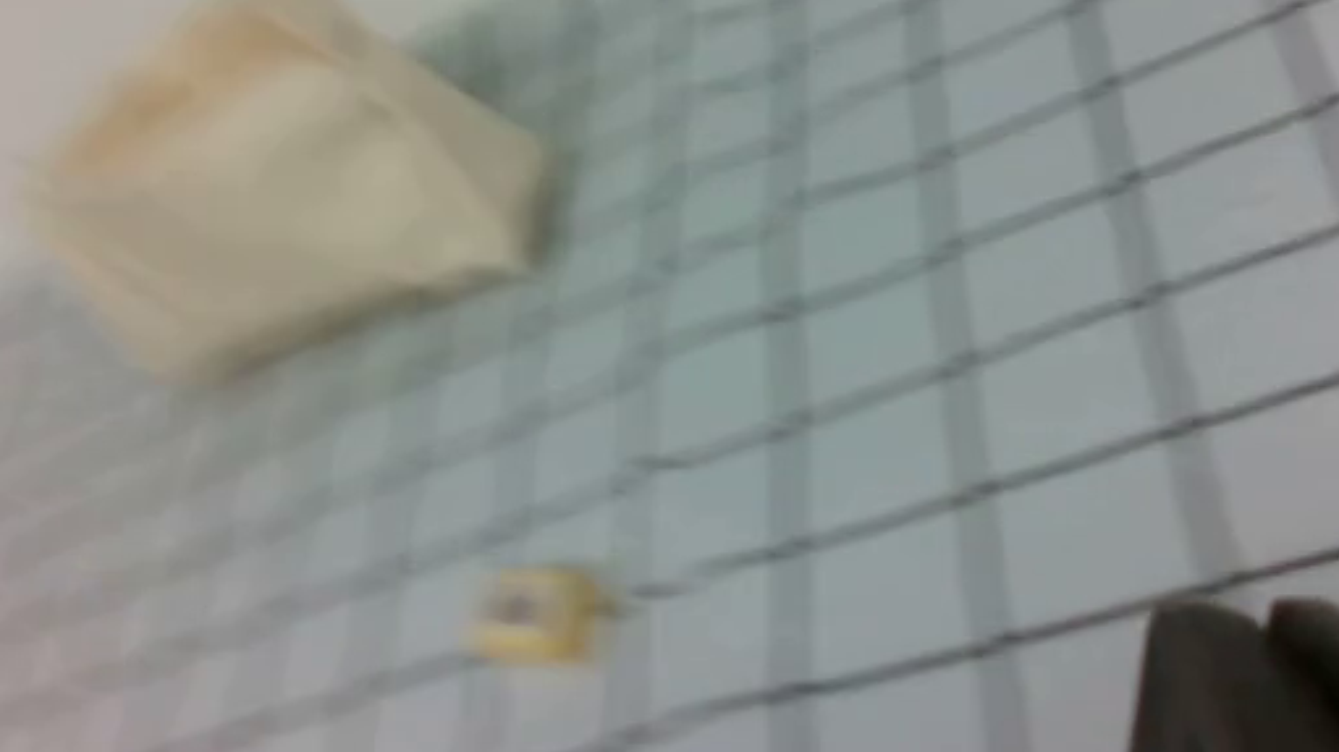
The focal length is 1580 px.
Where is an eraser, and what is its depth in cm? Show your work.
Pixel: (535, 617)
Opposite edges: (543, 567), (543, 666)
Size in the image = 666 − 567 = 99 px
Real size ≈ 2.7 cm
Depth = focal length × real size ÷ size in the image = 1580 × 2.7 ÷ 99 = 43.1 cm
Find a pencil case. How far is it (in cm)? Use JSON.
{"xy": [289, 182], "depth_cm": 55.4}
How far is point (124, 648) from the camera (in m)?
0.56
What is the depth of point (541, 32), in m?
0.65
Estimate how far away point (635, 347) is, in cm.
48.9
